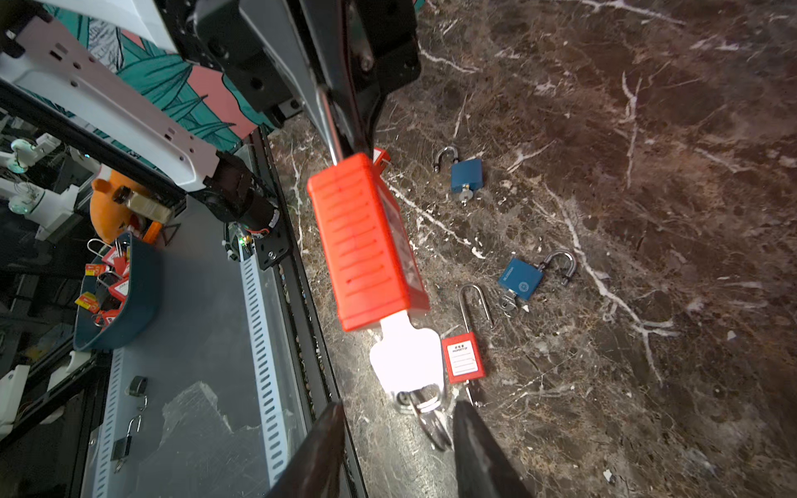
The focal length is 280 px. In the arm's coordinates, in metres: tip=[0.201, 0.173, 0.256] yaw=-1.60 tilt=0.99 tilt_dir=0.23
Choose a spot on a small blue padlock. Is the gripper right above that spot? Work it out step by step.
Small blue padlock: pixel (521, 277)
Where the gripper would land: (478, 411)
Gap right in the image ≈ 0.068 m
Gap up in the image ≈ 0.127 m
Image right, in the arm's axes = (cos(yaw), sin(yaw)) = (cos(-1.60), sin(-1.60)) = (-0.029, -1.000)
Image up, in the arm's axes = (-sin(yaw), cos(yaw)) = (1.000, -0.029)
Move = gap right * image right + gap up * image up = 0.068 * (-0.029, -1.000) + 0.127 * (1.000, -0.029) = (0.125, -0.072) m
Goal = tip + move = (0.201, 0.173) + (0.125, -0.072) = (0.326, 0.101) m
Distance to move = sqrt(0.125^2 + (-0.072)^2) = 0.144 m
Lined up (within 0.02 m)? 0.144 >= 0.02, so no
